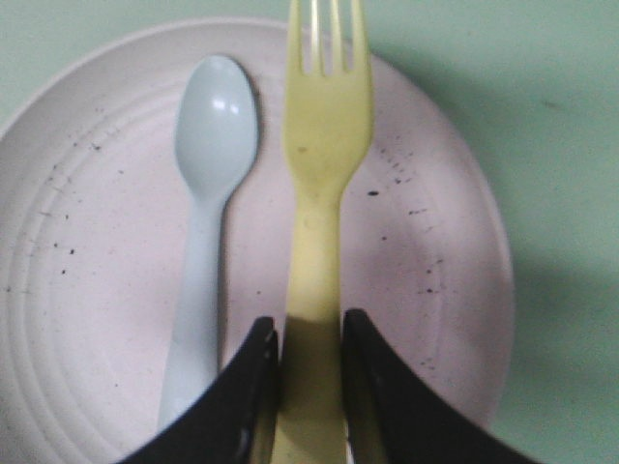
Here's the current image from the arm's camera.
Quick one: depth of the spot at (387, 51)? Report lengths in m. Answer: It's about 0.196 m away.
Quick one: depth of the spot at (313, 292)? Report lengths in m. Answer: It's about 0.112 m away.
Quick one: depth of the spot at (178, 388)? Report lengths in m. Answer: It's about 0.175 m away.
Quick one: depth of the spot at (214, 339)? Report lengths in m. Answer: It's about 0.180 m away.
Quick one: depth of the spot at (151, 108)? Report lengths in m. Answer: It's about 0.196 m away.
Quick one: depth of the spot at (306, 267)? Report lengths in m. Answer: It's about 0.115 m away.
